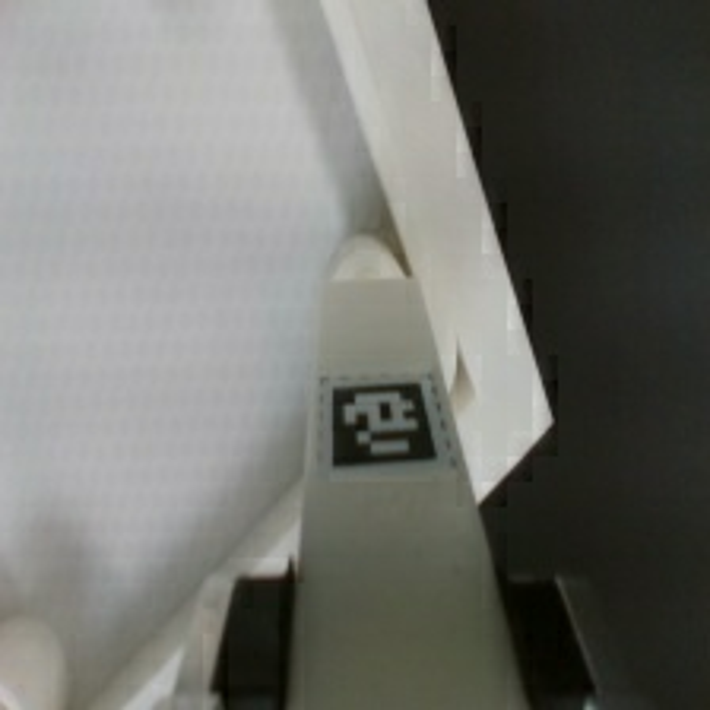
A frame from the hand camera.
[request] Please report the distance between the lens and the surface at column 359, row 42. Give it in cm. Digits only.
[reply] 15.3
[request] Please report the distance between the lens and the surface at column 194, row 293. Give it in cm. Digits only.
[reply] 18.7
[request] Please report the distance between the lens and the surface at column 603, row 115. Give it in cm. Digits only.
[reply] 19.0
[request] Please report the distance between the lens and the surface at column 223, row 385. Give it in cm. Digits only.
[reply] 19.3
